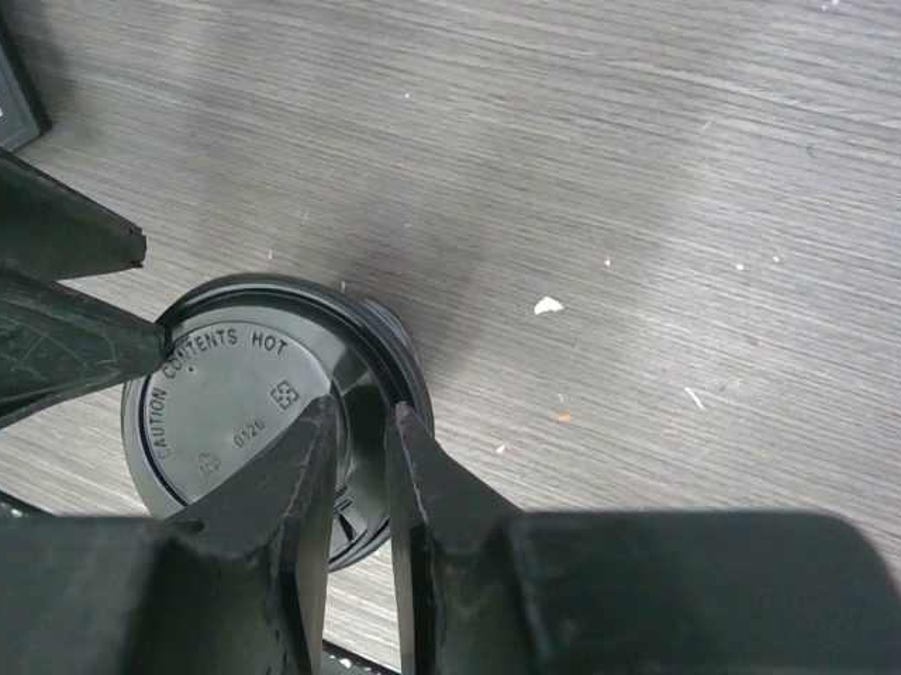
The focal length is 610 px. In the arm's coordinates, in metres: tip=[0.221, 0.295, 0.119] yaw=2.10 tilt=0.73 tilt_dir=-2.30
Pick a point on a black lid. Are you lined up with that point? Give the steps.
Black lid: at (234, 401)
Where the gripper would land, going straight down: (362, 415)
Error right in the image: about -0.035 m
Error up in the image: about 0.001 m
Image right, in the arm's axes = (cos(yaw), sin(yaw)) = (cos(2.10), sin(2.10)) = (-0.505, 0.863)
Image up, in the arm's axes = (-sin(yaw), cos(yaw)) = (-0.863, -0.505)
Move = error right * image right + error up * image up = -0.035 * (-0.505, 0.863) + 0.001 * (-0.863, -0.505) = (0.017, -0.031) m
Target = tip + move = (0.221, 0.295) + (0.017, -0.031) = (0.238, 0.264) m
Distance to move = sqrt(0.017^2 + (-0.031)^2) = 0.035 m
Lined up (within 0.02 m)? 0.035 >= 0.02, so no
